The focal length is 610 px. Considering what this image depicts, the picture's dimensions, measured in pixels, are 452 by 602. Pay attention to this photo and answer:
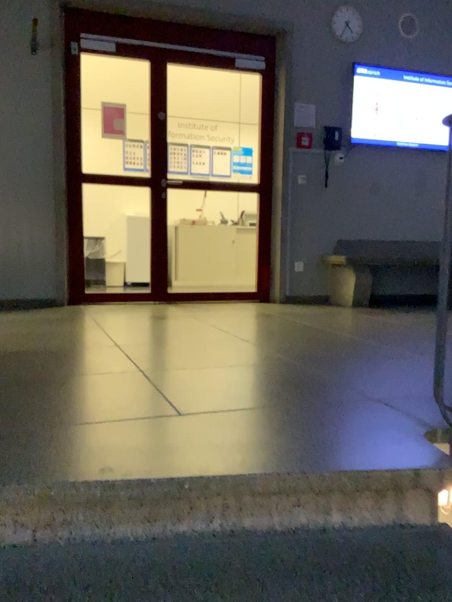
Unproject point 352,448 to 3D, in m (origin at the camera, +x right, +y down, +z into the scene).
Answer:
(0.35, 0.40, 1.65)

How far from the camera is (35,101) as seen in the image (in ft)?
15.8

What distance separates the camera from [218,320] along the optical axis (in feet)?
14.7

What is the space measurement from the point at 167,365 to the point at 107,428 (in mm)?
938

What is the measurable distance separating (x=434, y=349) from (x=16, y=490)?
4.22ft

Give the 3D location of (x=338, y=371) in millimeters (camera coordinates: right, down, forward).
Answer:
(492, 310, 2657)

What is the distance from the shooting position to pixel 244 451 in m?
1.63

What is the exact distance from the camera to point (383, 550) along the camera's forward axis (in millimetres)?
1437

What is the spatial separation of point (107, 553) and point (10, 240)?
3.89 metres

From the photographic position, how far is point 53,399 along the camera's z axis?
2.14 m

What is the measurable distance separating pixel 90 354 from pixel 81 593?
181 centimetres

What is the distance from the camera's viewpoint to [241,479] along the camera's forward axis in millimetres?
1474

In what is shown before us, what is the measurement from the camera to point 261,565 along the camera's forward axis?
4.53 feet

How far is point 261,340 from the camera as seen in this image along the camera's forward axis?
3.51 metres

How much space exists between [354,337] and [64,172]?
2.80 m

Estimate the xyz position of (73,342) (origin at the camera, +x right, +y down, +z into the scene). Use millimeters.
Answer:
(-834, 231, 3352)

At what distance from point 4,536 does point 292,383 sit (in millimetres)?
1294

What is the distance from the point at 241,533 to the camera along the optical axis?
1489 mm
